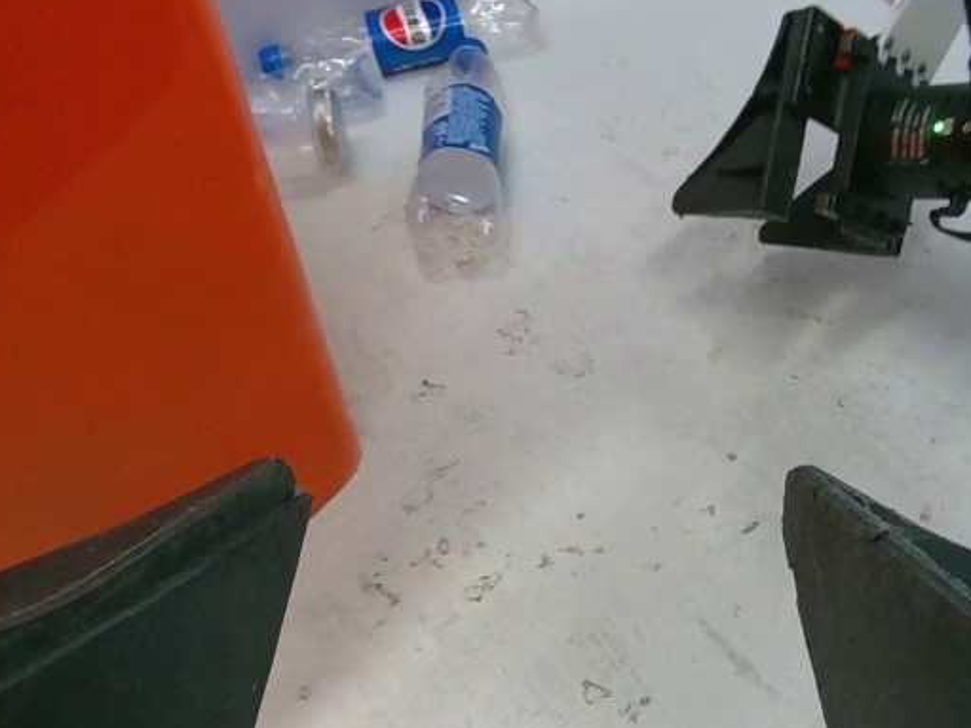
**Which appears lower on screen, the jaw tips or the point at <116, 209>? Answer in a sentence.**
In the photo, the jaw tips appear lower than the point at <116, 209>.

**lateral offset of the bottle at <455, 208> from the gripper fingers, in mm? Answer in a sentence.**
Measured left/right from the fingertips, the bottle at <455, 208> sits 72 millimeters to the left.

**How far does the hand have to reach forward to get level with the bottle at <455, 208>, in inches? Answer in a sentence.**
The forward offset of the bottle at <455, 208> from the gripper's fingertips along the gripper's axis is 13.9 inches.

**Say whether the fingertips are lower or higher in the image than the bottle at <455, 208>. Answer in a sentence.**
In the image, the fingertips appear lower than the bottle at <455, 208>.

